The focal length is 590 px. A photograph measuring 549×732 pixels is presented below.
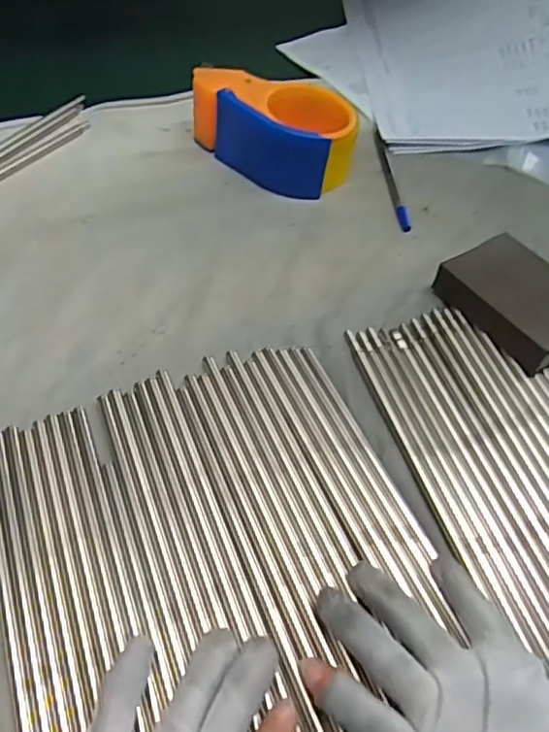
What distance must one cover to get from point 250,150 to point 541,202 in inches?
10.09

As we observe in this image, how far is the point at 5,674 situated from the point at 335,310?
0.289 meters

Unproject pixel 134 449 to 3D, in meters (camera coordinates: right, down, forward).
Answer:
(-0.083, 0.049, 0.346)

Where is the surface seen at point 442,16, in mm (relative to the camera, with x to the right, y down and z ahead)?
(187, -390, 652)

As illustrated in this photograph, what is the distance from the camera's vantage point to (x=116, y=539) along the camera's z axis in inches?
12.39

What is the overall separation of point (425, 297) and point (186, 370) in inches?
7.24

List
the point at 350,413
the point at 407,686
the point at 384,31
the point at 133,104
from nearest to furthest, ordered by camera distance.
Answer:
the point at 407,686 → the point at 350,413 → the point at 133,104 → the point at 384,31

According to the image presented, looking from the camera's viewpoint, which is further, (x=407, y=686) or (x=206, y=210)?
(x=206, y=210)

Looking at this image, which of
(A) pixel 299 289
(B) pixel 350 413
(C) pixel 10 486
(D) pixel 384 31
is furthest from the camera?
(D) pixel 384 31

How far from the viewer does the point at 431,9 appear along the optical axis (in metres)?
0.657

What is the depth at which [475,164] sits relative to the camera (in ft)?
1.753

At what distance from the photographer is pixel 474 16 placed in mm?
638

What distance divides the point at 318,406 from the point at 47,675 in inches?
8.00

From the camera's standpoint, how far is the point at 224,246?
0.450 meters

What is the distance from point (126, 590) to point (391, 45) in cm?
61.9

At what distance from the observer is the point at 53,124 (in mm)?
527

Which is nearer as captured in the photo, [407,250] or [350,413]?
[350,413]

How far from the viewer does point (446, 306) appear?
1.405ft

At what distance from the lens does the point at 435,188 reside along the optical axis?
51.0 cm

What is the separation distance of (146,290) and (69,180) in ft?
0.470

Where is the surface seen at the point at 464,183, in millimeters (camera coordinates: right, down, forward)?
(167, -161, 517)

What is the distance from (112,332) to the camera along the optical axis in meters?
0.398

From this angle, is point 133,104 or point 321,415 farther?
point 133,104
